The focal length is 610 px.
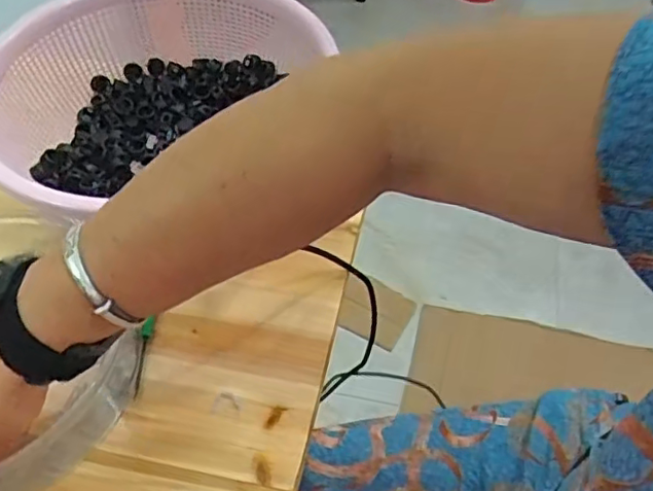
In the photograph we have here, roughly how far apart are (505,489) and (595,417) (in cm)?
10.4

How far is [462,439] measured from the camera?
61.5 centimetres

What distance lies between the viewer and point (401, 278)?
134.5cm

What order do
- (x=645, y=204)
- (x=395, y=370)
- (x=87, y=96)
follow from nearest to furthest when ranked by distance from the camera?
(x=645, y=204) < (x=87, y=96) < (x=395, y=370)

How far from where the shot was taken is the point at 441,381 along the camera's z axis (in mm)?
1733

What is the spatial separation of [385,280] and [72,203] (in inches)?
40.55

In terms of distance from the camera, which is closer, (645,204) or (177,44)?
(645,204)

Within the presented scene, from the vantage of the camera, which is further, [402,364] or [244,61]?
[402,364]

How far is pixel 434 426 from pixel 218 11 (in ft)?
1.555

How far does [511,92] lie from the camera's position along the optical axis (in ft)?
0.816

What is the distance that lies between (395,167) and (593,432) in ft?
1.254

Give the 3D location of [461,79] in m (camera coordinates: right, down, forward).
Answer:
(0.054, -0.067, 0.247)

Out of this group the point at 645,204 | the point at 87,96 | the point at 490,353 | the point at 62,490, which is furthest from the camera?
the point at 490,353

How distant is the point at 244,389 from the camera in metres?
0.425

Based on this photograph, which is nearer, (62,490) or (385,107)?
(385,107)

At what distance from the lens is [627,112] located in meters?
0.211

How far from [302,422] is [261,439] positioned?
0.029 meters

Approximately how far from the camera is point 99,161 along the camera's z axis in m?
0.528

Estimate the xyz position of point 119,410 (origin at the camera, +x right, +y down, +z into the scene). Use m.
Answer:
(-0.139, 0.111, 0.412)

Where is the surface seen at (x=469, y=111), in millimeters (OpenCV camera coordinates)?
(59, -55, 253)

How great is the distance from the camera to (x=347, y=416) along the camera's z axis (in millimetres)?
1236

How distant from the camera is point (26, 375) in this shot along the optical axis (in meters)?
0.297

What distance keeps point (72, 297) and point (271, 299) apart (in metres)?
0.200
